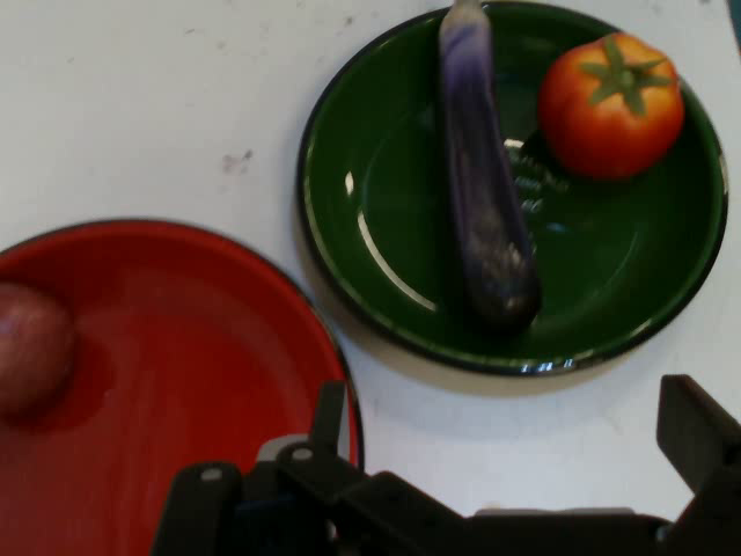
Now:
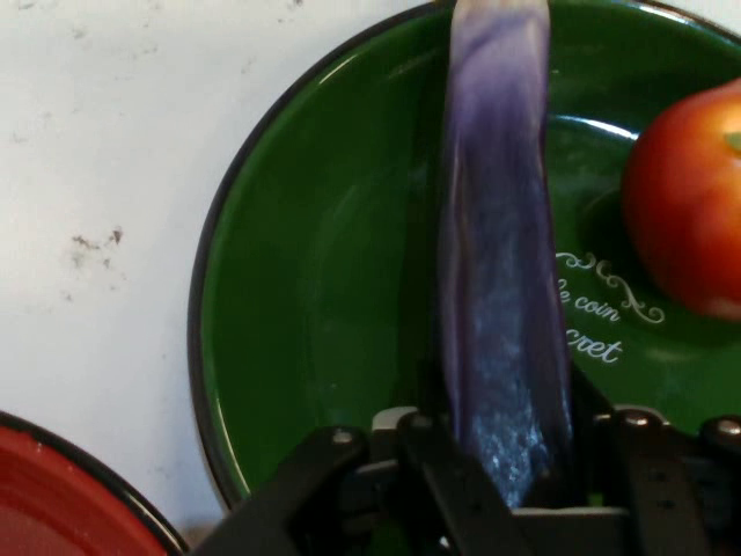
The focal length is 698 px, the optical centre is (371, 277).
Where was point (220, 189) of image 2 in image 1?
[311, 117]
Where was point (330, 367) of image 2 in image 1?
[374, 218]
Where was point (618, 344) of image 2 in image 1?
[540, 201]
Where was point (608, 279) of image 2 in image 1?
[535, 166]
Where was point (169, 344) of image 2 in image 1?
[282, 210]
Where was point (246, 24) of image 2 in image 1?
[317, 36]
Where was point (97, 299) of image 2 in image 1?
[240, 188]
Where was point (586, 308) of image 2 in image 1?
[522, 182]
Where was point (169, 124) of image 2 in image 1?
[275, 93]
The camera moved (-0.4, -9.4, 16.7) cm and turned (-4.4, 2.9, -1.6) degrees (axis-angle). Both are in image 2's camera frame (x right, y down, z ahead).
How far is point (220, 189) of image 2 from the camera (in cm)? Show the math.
Match in image 1: (311, 117)
Lens distortion: small
With the camera's turn undone = (311, 117) rotated by (4.4, -2.9, 1.6) degrees = (279, 56)
Disparity in y = 56 − 189 = -133 px
Pixels from centre = 56 − 277 = -221 px
Depth = (focal length × move down − pixels from centre × move ahead) / disparity = (698 × (-9.4) − (-221) × 16.7) / (-133) = (-6561.2 − (-3690.7)) / (-133) = -2870.5 / (-133) = 21.6 cm
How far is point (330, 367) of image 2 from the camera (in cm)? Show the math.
Match in image 1: (374, 218)
Lens distortion: small
With the camera's turn undone = (374, 218) rotated by (4.4, -2.9, 1.6) degrees = (341, 163)
Disparity in y = 163 − 367 = -204 px
Pixels from centre = 163 − 277 = -114 px
Depth = (focal length × move down − pixels from centre × move ahead) / disparity = (698 × (-9.4) − (-114) × 16.7) / (-204) = (-6561.2 − (-1903.8)) / (-204) = -4657.4 / (-204) = 22.8 cm
